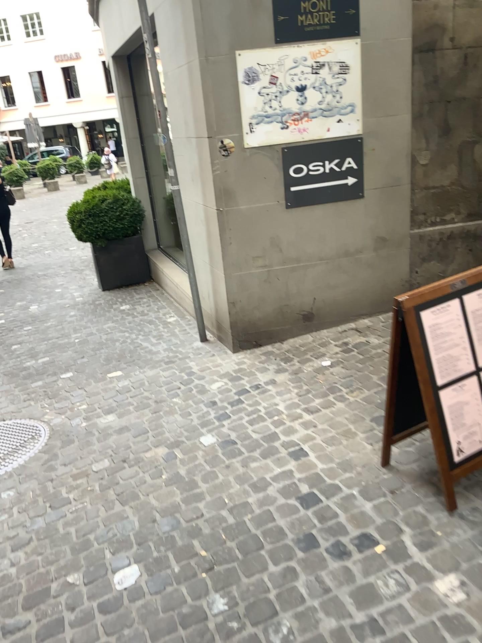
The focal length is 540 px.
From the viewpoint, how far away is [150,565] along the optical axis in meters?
2.06

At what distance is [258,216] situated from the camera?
3.68m

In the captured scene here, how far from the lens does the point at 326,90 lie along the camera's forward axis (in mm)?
3467

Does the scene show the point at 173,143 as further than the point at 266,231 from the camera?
Yes

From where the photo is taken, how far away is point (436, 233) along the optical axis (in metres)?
4.00

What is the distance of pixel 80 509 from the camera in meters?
2.45

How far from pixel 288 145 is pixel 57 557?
2.72m

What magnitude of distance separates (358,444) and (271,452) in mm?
429

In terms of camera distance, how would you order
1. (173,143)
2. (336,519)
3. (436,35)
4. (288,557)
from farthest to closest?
(173,143), (436,35), (336,519), (288,557)

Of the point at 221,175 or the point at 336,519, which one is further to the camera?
the point at 221,175

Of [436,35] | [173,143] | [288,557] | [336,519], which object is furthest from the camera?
[173,143]

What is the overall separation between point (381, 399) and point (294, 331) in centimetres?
115

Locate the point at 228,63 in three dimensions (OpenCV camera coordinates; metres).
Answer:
(-0.07, -1.56, 3.32)

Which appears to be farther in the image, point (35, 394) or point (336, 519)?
point (35, 394)

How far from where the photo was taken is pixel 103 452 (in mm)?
2932

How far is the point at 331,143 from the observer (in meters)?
3.59

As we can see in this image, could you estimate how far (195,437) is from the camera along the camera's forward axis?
2.92m

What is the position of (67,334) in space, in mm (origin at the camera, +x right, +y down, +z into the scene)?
(-1599, 182, 4992)

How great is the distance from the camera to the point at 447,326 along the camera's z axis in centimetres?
204

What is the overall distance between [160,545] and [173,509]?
213mm

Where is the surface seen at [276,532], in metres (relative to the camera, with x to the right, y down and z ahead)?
(0.14, 0.86, 2.12)

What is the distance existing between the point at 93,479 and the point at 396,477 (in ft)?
4.80

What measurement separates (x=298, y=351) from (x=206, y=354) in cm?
72
